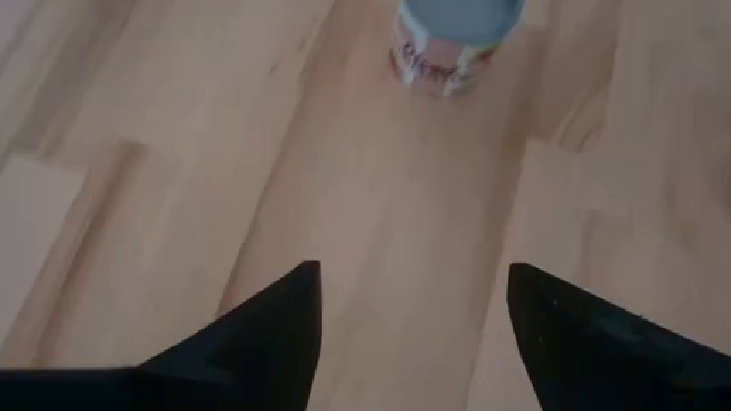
the spot at (580, 102) camera range: 0.29 m
depth to the spot at (143, 133): 0.26 m
the spot at (495, 383) range from camera: 0.25 m
closer: the spot at (540, 390) or the spot at (355, 86): The spot at (540, 390)
the spot at (481, 342) z distance from camera: 0.25 m
measured distance the spot at (512, 136) to the spot at (540, 390): 0.22 m
point-to-point distance the spot at (355, 86)–the spot at (495, 383): 0.19 m
